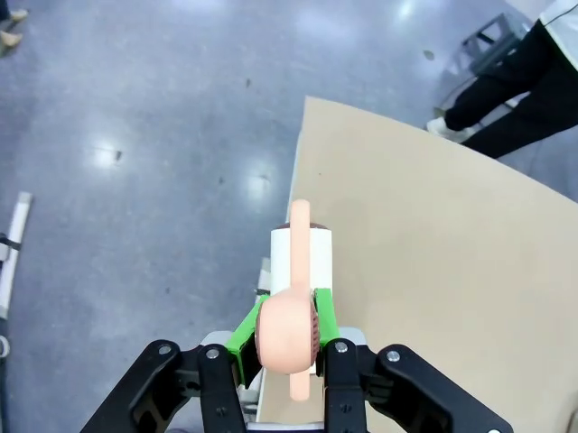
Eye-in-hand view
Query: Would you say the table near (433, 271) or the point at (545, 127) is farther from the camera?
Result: The point at (545, 127)
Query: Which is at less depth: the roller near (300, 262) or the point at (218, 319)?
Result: The roller near (300, 262)
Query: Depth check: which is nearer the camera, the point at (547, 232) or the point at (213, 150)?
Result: The point at (547, 232)
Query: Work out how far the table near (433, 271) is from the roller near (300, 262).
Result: 8.2 in
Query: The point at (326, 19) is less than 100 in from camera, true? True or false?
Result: True
